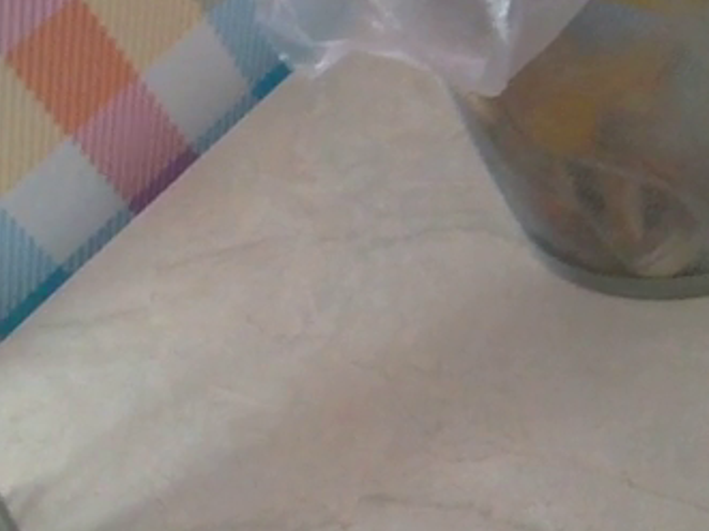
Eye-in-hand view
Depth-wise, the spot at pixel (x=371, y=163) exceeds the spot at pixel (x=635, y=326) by 8.5 inches.
